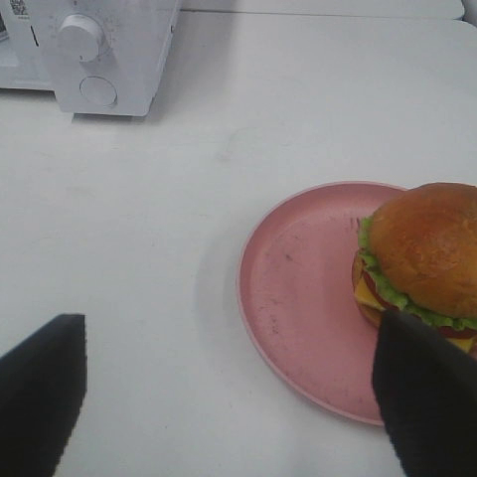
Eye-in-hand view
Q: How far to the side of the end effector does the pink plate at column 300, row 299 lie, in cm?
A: 6 cm to the right, approximately.
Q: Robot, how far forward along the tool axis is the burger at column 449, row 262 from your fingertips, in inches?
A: About 6 in along the axis.
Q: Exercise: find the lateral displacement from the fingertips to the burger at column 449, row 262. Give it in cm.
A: 13 cm to the right or so.
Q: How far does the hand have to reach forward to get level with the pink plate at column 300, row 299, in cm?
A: Looks like 24 cm.
